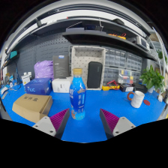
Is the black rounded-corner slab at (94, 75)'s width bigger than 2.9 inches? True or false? true
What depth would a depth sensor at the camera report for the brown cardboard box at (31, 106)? 8.1 inches
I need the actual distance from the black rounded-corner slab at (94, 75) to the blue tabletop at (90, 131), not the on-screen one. 15.5 inches
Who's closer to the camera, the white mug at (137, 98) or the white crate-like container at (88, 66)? the white mug
